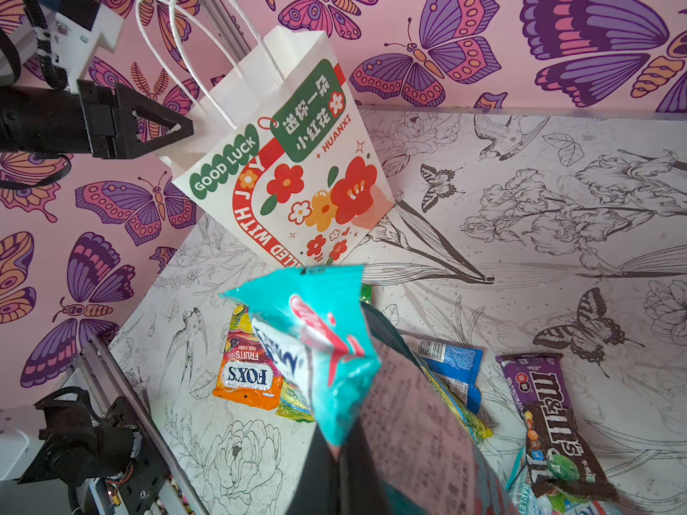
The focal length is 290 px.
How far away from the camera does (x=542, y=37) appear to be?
0.414 metres

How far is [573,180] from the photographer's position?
1.314ft

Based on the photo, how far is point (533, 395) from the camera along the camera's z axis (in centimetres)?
29.0

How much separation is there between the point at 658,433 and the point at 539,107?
0.443 metres

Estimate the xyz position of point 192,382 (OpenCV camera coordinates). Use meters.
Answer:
(-0.262, 0.201, 0.498)

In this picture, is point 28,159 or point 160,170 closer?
point 28,159

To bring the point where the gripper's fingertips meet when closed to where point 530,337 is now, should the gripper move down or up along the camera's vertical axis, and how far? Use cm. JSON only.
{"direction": "down", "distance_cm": 3.7}

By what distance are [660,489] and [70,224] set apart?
0.916 metres

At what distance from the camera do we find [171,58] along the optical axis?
629 mm

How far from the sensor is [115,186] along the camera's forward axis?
0.614 metres

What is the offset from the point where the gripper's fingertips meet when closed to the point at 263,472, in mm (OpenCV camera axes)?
(-102, 217, 292)

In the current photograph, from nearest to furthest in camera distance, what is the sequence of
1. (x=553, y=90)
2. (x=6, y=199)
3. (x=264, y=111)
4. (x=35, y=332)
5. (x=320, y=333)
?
1. (x=320, y=333)
2. (x=264, y=111)
3. (x=553, y=90)
4. (x=6, y=199)
5. (x=35, y=332)

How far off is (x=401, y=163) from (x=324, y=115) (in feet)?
0.828

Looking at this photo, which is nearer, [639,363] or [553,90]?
[639,363]

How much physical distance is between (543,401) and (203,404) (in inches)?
18.37

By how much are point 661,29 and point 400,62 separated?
13.80 inches

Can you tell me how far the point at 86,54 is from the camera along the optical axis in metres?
0.278

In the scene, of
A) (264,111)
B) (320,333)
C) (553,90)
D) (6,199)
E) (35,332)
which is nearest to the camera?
(320,333)

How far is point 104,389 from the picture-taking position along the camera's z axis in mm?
572

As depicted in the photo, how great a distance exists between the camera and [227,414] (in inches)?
17.56

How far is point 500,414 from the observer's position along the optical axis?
1.051ft

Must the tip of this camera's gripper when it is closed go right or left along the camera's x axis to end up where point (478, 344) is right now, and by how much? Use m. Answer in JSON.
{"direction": "right", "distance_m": 0.165}

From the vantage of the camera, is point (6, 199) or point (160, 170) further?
point (160, 170)

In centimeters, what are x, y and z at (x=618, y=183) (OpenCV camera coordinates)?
(34.8, -8.8, 37.6)

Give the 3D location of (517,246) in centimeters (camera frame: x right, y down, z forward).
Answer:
(22.9, -1.5, 39.1)

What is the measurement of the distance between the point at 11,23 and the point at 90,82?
40.5cm

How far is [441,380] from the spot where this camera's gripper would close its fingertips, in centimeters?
28.1
